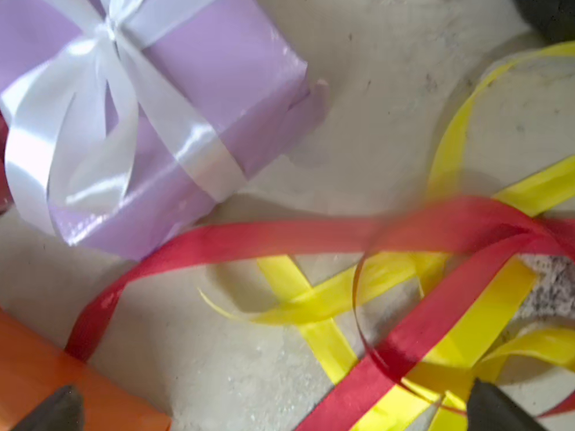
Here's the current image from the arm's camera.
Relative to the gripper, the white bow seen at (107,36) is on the left.
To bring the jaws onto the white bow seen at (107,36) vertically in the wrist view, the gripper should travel 6.5 cm up.
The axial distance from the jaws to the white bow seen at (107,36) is 12.5 cm.
